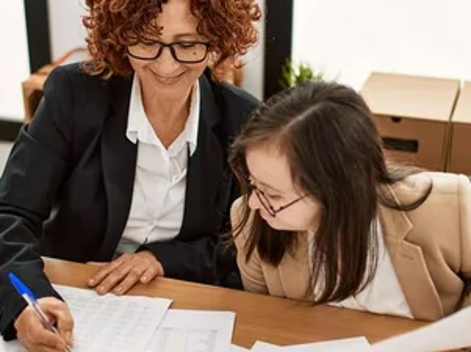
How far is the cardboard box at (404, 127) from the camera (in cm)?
218.9
